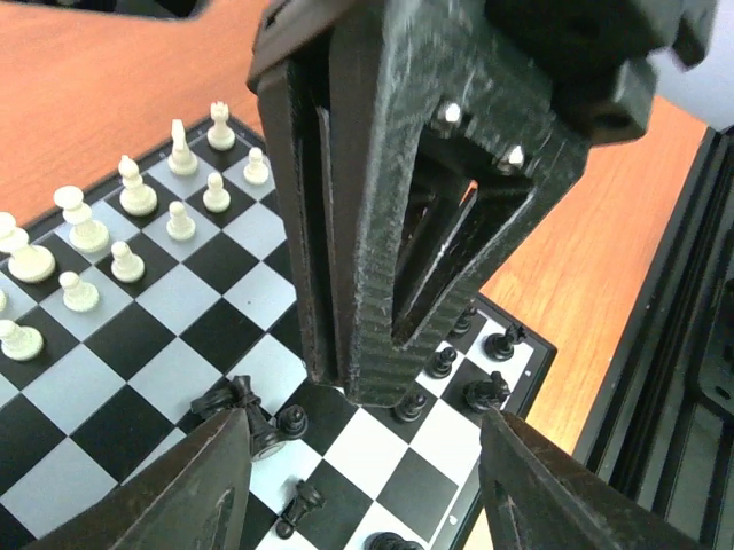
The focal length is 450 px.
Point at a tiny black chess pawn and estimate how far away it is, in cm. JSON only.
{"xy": [306, 501], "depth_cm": 20.2}
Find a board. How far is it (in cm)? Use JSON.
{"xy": [93, 409], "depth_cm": 20.5}
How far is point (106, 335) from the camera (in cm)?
22.3
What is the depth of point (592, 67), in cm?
9.0
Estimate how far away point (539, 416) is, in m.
0.269
